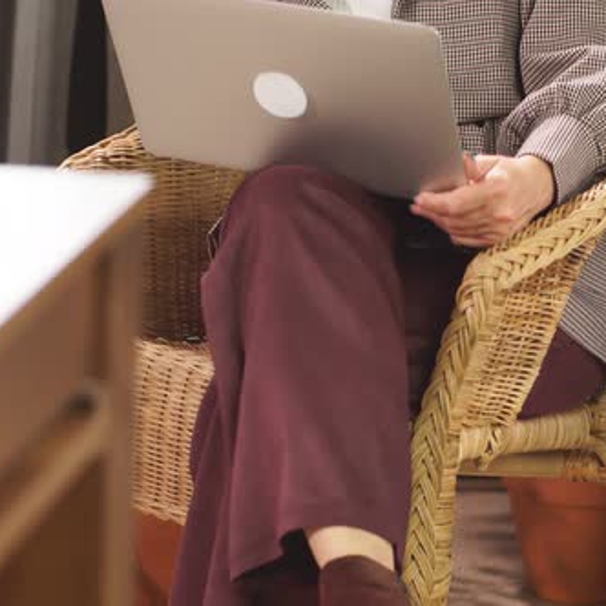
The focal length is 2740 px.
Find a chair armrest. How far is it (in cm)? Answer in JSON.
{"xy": [552, 269], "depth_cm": 251.1}
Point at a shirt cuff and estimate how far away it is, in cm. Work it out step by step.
Location: (564, 152)
Edges: (544, 119), (583, 187)
Size in the image = sqrt((583 - 544)**2 + (187 - 119)**2) = 78 px
True size ~ 7.2 cm
Depth = focal length * true size / size in the image = 2740 * 7.2 / 78 = 252.9 cm
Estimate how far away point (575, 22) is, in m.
2.684
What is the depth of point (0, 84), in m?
3.414
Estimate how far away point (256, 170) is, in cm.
249.7
